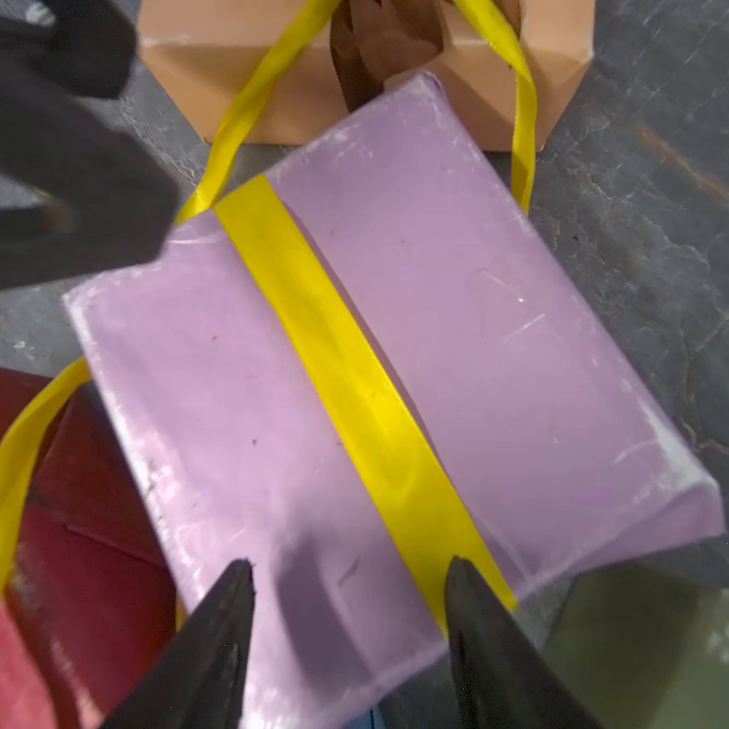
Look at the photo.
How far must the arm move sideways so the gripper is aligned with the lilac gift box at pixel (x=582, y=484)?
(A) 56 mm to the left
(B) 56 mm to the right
B

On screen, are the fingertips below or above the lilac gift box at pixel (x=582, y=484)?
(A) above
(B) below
B

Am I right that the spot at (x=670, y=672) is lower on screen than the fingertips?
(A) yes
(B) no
A

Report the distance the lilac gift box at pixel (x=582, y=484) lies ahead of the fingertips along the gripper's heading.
12 mm

